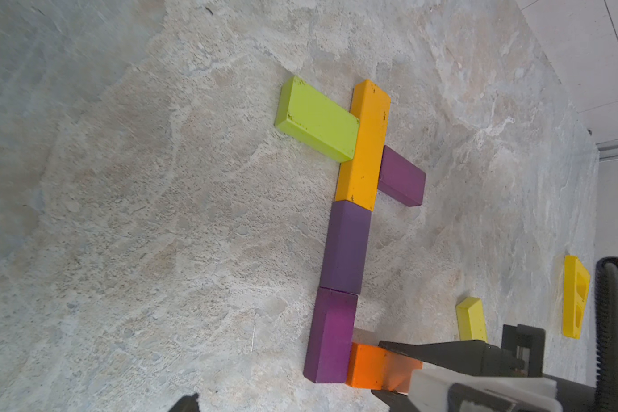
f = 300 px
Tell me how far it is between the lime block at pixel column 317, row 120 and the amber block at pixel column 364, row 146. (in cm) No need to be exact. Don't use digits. Five centimetres.
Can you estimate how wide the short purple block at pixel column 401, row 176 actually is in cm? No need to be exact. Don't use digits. Three centimetres.
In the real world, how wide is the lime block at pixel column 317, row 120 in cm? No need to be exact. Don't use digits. Three centimetres.
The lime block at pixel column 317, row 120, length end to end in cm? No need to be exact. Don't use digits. Six centimetres.
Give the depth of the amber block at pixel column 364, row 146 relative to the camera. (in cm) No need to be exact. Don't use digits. Twenty-two centimetres.
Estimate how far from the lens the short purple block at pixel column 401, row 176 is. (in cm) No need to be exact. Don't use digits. Twenty-five centimetres.
